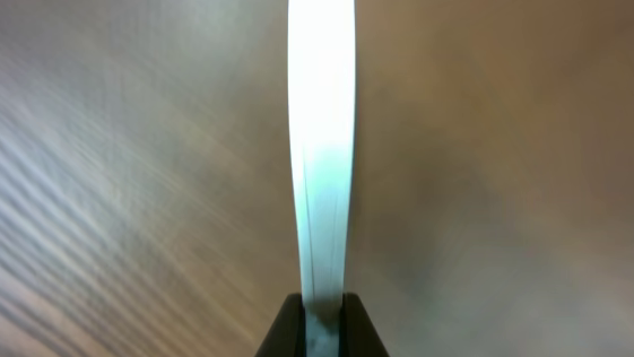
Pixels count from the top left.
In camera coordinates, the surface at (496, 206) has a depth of seven inches.
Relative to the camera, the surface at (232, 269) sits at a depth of seven inches.
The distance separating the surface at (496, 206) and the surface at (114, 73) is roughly seven inches.
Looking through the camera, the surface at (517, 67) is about seven inches away.
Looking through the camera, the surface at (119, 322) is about seven inches away.
